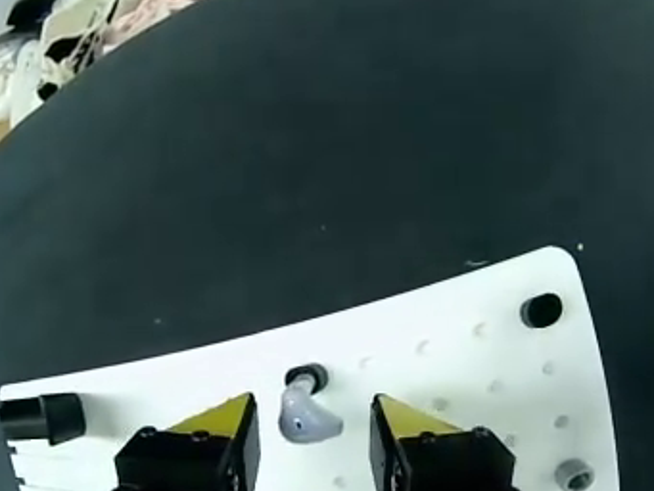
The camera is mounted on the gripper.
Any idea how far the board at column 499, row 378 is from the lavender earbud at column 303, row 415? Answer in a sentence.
It's about 6.6 cm.
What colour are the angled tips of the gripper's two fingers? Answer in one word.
Yellow
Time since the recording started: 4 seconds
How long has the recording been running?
4 seconds
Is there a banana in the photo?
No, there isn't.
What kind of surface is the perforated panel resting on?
It is resting on a dark, smooth surface with a curved edge.
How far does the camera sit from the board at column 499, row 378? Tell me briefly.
Looks like 12.0 cm.
